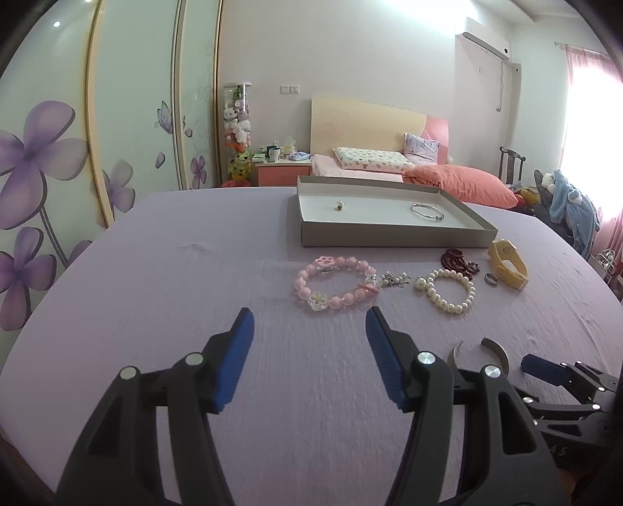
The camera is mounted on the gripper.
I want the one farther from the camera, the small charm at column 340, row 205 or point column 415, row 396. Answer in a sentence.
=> The small charm at column 340, row 205 is more distant.
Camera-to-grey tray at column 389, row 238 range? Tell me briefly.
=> About 11.6 in from the camera.
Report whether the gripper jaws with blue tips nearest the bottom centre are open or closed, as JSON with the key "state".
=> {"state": "open"}
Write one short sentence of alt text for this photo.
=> Bracelets and other jewellery lie around a shallow tray on a cloth-covered table in a bedroom, with black gripper jaws in the foreground.
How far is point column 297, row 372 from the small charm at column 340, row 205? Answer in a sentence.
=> The distance is about 11.5 in.
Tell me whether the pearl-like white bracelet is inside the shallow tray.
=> No, it isn't.
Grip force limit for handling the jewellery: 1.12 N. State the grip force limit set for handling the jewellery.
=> 1.12 N
